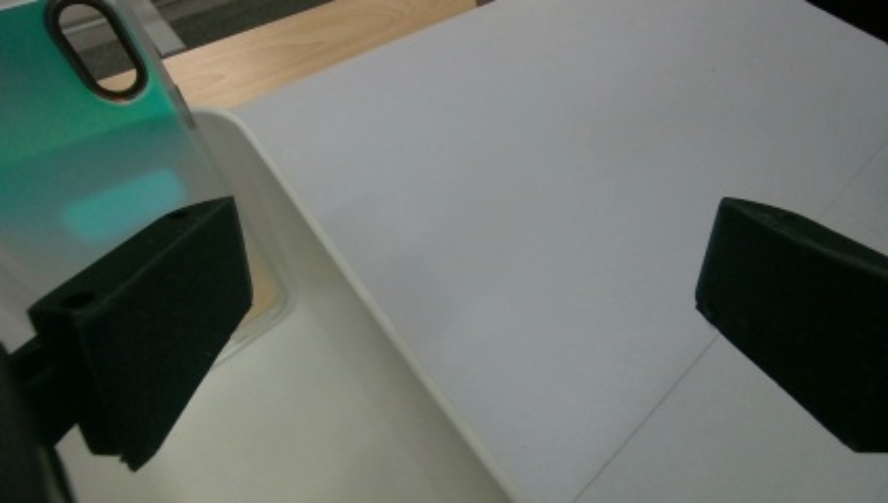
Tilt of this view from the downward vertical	32°
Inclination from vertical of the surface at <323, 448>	89°
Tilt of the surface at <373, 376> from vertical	52°
